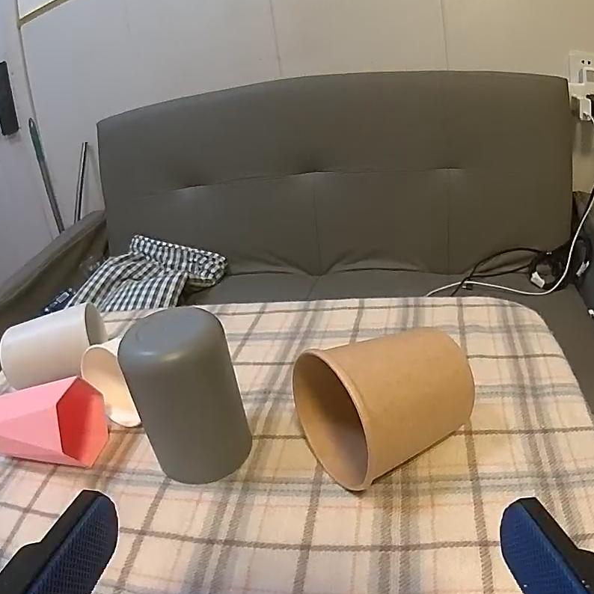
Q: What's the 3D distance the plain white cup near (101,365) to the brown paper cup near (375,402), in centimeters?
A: 22.1 cm
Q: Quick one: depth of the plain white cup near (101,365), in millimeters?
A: 335 mm
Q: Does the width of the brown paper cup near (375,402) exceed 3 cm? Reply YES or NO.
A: YES
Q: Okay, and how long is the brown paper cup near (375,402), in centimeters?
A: 11.6 cm
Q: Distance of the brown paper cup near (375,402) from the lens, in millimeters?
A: 238 mm
